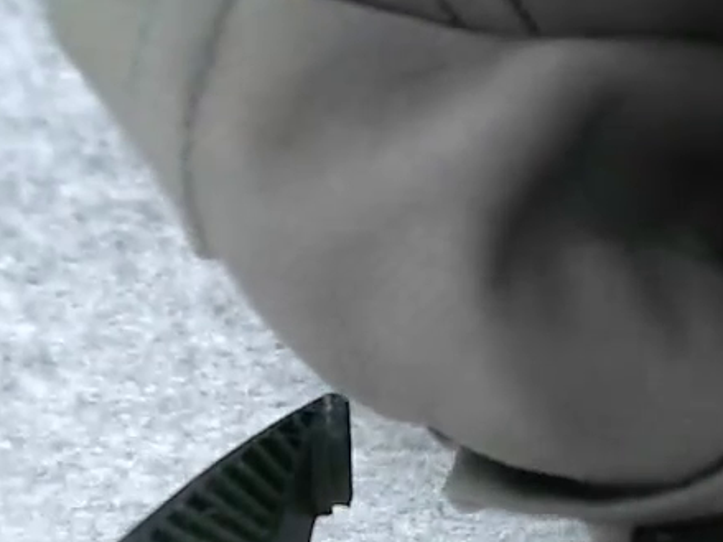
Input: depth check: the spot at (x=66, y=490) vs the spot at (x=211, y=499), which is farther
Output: spot at (x=66, y=490)
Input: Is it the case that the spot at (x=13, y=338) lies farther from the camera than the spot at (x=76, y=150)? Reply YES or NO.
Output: YES
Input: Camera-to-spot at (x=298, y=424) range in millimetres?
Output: 113
